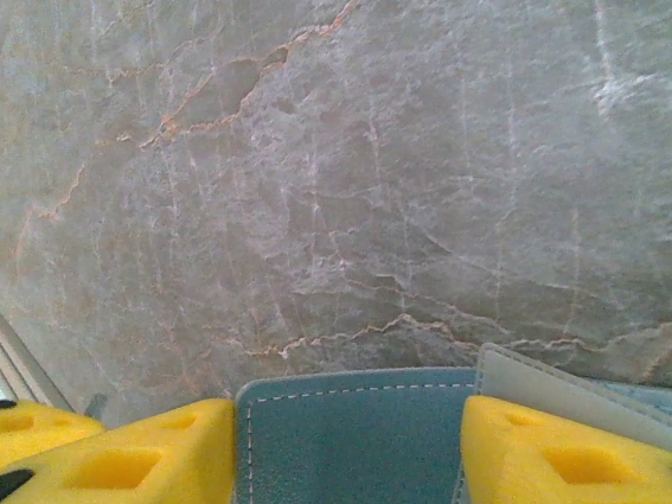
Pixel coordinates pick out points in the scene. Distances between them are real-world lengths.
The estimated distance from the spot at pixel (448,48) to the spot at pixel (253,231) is 3 in.
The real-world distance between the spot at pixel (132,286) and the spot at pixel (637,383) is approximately 8 in.
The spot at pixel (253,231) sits 6 in from the camera.
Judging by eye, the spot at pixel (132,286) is 9 in from the camera.
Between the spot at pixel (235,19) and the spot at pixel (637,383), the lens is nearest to the spot at pixel (637,383).
